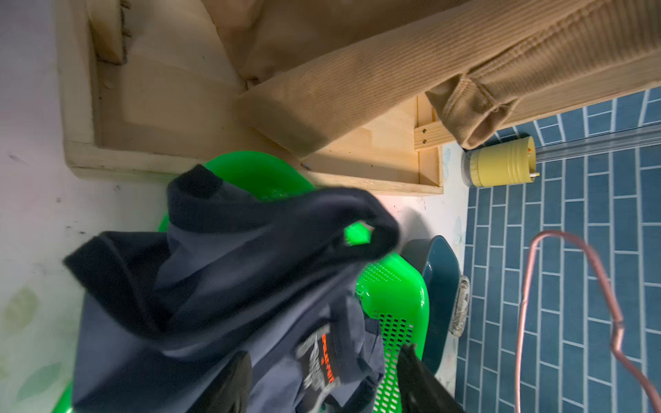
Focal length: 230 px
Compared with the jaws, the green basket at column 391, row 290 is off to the right.
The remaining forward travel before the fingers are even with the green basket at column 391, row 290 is 21.9 cm.
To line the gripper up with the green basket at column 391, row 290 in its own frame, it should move 10.8 cm right and 17.0 cm down.
